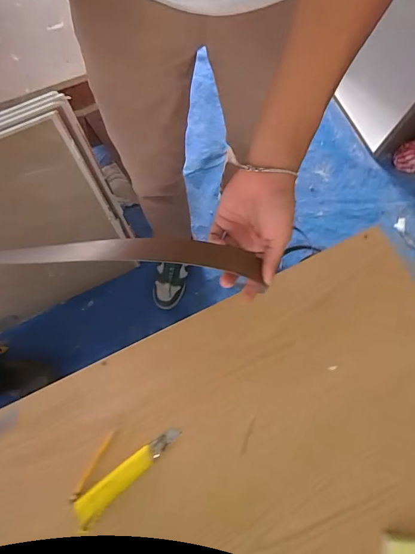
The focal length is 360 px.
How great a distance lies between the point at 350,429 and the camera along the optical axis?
1.767 ft

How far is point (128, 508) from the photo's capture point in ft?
1.632

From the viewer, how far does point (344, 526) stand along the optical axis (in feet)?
1.680

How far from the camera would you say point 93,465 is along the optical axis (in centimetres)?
52.2

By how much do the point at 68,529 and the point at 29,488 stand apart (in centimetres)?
8.1

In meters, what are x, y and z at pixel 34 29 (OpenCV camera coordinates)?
(-0.392, -0.561, 0.812)

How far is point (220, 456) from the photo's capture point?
0.528 metres

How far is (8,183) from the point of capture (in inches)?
28.67

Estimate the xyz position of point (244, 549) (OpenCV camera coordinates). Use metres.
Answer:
(0.051, 0.380, 0.501)

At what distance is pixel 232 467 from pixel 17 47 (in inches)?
37.55

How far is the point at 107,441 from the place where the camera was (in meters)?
0.527

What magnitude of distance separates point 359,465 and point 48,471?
0.455 metres

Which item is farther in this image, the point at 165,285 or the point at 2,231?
the point at 165,285

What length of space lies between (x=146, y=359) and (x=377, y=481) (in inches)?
15.11

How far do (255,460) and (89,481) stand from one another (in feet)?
0.788

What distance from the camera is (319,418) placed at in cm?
54.3

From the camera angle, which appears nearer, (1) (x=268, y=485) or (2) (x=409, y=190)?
(1) (x=268, y=485)

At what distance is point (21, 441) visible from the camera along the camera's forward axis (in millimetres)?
521

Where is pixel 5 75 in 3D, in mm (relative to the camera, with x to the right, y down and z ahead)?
(-445, -444, 791)

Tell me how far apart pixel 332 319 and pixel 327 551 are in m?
0.329

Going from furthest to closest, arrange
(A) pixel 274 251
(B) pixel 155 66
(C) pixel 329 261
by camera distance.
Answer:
(C) pixel 329 261 > (B) pixel 155 66 > (A) pixel 274 251

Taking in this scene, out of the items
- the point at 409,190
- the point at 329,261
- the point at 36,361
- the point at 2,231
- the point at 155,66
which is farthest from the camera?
the point at 409,190

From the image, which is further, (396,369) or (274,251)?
(396,369)
